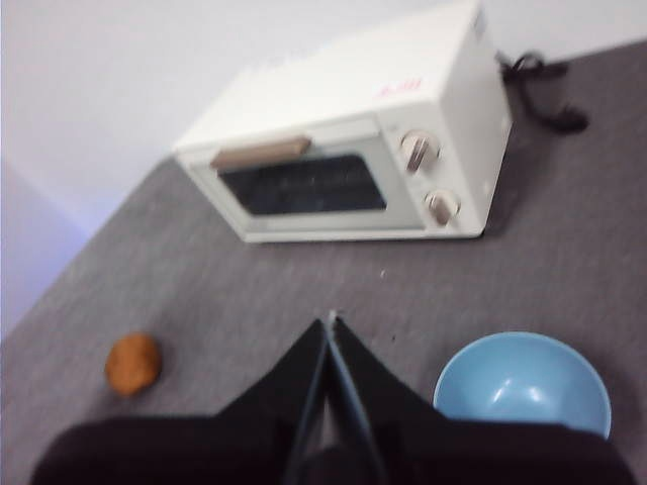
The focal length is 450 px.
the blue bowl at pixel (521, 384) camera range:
381 millimetres
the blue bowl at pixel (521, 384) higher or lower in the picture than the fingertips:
lower
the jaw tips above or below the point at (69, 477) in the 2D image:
above
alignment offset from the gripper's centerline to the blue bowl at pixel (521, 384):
right 158 millimetres / down 177 millimetres
